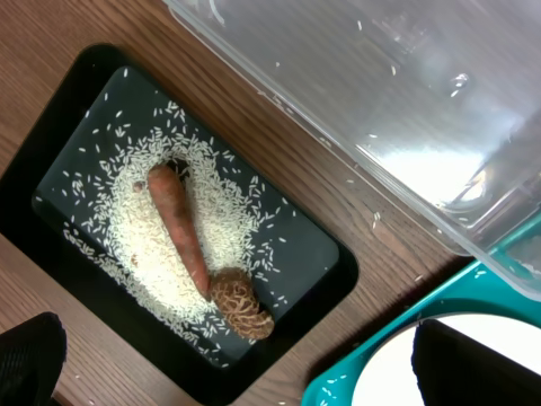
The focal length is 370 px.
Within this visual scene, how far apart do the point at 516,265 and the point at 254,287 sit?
7.83 inches

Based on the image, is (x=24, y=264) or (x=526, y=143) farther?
(x=24, y=264)

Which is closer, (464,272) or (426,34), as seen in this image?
(426,34)

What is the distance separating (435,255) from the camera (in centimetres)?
31.2

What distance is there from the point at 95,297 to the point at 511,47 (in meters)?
0.387

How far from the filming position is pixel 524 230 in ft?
0.970

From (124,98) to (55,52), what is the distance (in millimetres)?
75

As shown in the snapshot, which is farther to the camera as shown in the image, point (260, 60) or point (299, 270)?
point (299, 270)

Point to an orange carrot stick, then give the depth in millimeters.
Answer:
(179, 230), 297 millimeters

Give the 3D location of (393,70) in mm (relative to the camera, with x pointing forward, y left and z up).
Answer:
(284, -92, 100)

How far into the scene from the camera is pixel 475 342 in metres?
0.082

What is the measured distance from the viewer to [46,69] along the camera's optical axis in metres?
0.303

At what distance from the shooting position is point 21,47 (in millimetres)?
302

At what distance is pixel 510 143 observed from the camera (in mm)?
289

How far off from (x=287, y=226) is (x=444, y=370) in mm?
231

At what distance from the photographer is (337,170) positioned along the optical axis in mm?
305

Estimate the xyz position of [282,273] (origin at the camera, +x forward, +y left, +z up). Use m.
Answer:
(0.321, -0.010, -0.061)

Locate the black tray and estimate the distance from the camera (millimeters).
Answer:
[47,169], 316 millimeters

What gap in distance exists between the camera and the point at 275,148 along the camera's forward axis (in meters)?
0.305
